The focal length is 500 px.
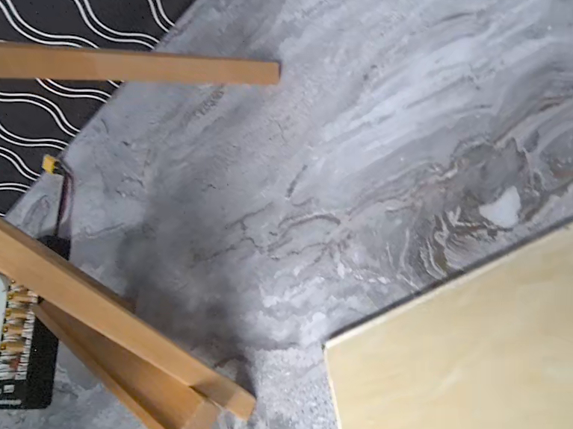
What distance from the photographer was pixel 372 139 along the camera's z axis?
31.0 cm

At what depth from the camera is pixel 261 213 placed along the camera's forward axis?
1.192 feet

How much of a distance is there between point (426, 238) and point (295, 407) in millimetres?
123

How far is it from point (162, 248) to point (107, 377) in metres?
0.10

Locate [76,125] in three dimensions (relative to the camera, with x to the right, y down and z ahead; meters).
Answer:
(-0.211, -0.083, 0.623)

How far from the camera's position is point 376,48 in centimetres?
32.9

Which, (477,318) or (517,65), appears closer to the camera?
(477,318)

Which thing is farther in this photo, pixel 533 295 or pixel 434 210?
pixel 434 210

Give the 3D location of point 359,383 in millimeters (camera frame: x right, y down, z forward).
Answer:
(40, 85, 263)

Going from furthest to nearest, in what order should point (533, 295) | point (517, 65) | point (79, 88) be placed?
point (79, 88), point (517, 65), point (533, 295)

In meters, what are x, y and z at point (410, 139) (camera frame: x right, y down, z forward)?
(0.073, -0.040, 0.290)

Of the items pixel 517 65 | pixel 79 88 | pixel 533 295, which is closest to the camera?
pixel 533 295

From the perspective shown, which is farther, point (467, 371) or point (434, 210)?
point (434, 210)

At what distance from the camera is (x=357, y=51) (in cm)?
33.9

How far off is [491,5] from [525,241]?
13.0 centimetres

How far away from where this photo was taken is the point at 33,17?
53.1cm

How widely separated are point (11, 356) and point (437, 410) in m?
0.42

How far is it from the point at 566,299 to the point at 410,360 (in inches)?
3.33

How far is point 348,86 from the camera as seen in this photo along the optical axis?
33.7cm

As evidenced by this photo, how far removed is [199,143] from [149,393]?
0.600 feet

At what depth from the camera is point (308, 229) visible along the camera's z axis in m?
0.33

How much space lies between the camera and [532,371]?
8.01 inches

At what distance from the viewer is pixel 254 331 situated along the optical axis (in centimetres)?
33.9
